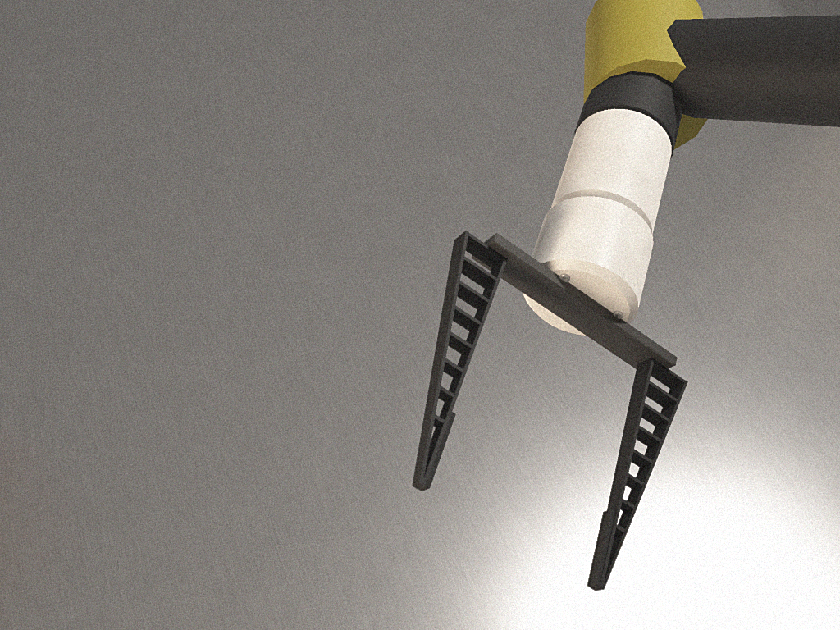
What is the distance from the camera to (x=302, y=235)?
148.1cm

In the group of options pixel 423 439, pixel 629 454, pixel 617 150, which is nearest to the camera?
pixel 423 439

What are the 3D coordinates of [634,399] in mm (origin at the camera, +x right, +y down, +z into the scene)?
(105, 41, 432)

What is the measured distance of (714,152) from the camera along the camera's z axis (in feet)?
5.284

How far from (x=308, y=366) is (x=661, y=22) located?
2.992 feet

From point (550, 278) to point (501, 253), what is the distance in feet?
0.086

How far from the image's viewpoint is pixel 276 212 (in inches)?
59.49

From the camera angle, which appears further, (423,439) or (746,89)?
(746,89)

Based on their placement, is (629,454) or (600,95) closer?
(629,454)

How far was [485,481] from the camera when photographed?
122.1 centimetres

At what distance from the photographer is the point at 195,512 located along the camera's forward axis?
1.189m

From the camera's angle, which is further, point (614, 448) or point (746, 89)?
point (614, 448)

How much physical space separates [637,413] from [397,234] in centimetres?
108.9

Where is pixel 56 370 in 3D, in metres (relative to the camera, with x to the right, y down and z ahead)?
(-0.546, 0.083, 1.319)

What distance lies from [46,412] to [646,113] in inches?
42.14

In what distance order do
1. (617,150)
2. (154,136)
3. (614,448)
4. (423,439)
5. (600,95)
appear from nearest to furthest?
(423,439), (617,150), (600,95), (614,448), (154,136)

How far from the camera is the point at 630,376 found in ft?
4.348

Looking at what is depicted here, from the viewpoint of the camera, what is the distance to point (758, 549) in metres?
1.168

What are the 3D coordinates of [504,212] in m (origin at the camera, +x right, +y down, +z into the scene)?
(0.145, -0.178, 1.519)

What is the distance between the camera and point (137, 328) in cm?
136.6

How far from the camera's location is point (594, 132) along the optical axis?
1.553 ft

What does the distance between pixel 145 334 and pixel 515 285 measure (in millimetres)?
1044

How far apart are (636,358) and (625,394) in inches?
34.97
